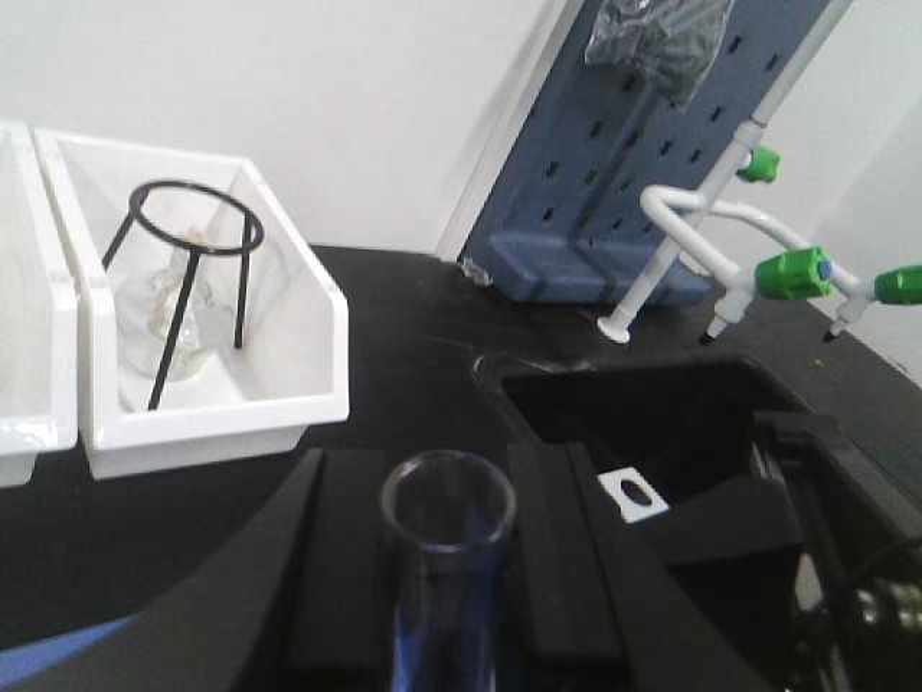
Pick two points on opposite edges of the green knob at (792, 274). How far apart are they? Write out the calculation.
Actual size ≈ 4.1 cm
Edges: (789, 251), (797, 299)
Size in the image = √((797 − 789)² + (299 − 251)²) = 49 px
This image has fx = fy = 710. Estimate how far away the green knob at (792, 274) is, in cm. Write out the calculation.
Distance from the camera = focal length × actual size ÷ size in the image = 710 × 4.1 ÷ 49 = 59.4 cm
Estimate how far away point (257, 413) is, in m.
0.428
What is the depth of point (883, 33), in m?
1.089
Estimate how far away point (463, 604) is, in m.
0.094
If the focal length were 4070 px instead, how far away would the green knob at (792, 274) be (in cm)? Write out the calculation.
Distance from the camera = focal length × actual size ÷ size in the image = 4070 × 4.1 ÷ 49 = 340.6 cm
